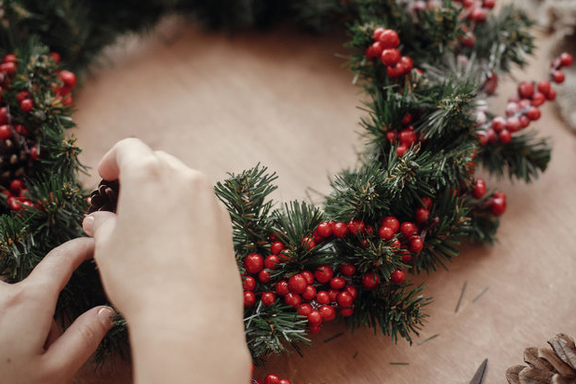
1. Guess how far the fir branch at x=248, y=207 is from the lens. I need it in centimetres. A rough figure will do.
40
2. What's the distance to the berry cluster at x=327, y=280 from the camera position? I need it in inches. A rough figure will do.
16
